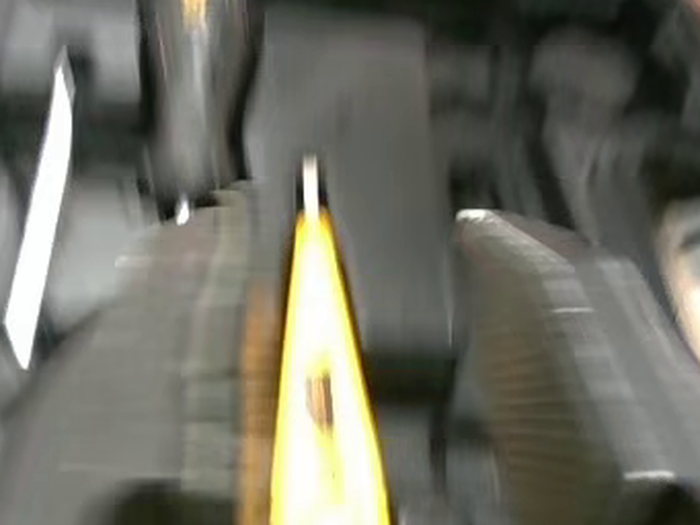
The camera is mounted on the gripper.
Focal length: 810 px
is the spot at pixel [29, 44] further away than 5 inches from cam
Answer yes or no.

yes

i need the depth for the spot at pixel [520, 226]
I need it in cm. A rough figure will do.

Close to 9 centimeters.

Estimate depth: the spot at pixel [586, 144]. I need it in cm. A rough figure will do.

The depth is 22 centimeters.

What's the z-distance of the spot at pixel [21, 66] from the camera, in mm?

Roughly 179 millimeters from the viewpoint.

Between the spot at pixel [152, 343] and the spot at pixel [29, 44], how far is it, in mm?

Somewhere around 147 millimeters.

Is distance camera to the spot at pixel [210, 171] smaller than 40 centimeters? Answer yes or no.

yes

